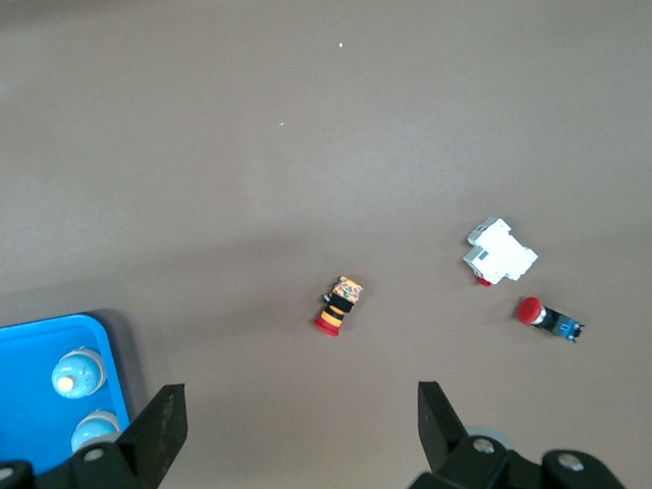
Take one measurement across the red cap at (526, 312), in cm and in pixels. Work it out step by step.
True size ≈ 3.6 cm
Endpoints: (519, 320), (539, 300)
Apparent size = √((539 - 519)² + (320 - 300)²) = 28 px
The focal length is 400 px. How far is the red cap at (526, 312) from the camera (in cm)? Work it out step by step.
Depth = focal length × true size / apparent size = 400 × 3.6 / 28 = 51.4 cm
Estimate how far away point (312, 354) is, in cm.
55.3
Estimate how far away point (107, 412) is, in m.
0.553
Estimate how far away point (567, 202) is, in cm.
53.5
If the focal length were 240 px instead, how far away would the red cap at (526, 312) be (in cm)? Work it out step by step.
Depth = focal length × true size / apparent size = 240 × 3.6 / 28 = 30.9 cm
